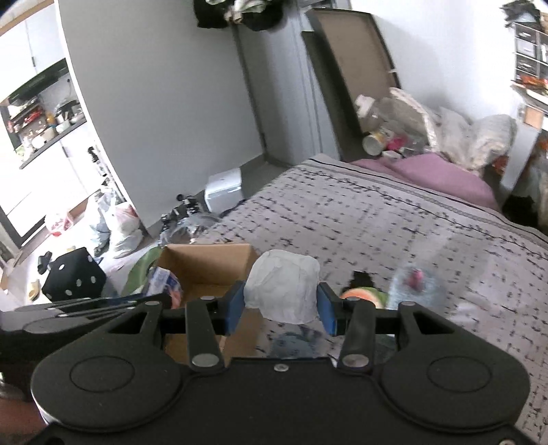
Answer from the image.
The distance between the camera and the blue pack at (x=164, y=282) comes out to 221 mm.
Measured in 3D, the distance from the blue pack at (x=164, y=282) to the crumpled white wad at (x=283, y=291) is 148 mm.
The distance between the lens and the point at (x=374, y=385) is 46 mm.
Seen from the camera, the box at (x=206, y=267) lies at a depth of 380 mm.
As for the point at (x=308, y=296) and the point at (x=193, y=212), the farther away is the point at (x=193, y=212).
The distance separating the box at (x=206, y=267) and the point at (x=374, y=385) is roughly 361 mm.
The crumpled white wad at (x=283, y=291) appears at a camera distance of 125 mm.
